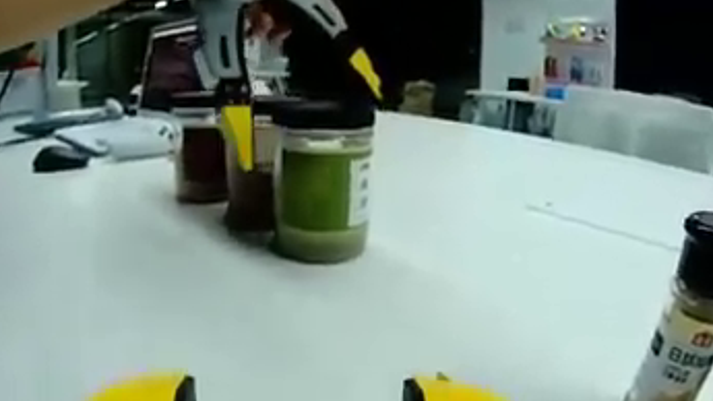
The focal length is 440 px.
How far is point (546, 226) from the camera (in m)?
0.413
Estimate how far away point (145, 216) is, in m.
0.448
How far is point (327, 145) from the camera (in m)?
0.325
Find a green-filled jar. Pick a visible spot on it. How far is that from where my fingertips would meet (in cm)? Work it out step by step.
Where the fingertips would meet: at (332, 355), depth: about 12.8 cm
Green-filled jar: at (321, 172), depth: about 32.9 cm
Forward = object depth - fingertip depth = 32.9 - 12.8 = 20.1 cm
Right of the fingertips: about 0.8 cm
Down from the fingertips: about -5.9 cm
Total distance = sqrt(forward^2 + right^2 + down^2) = sqrt(20.1^2 + 0.8^2 + (-5.9)^2) = 21.0 cm
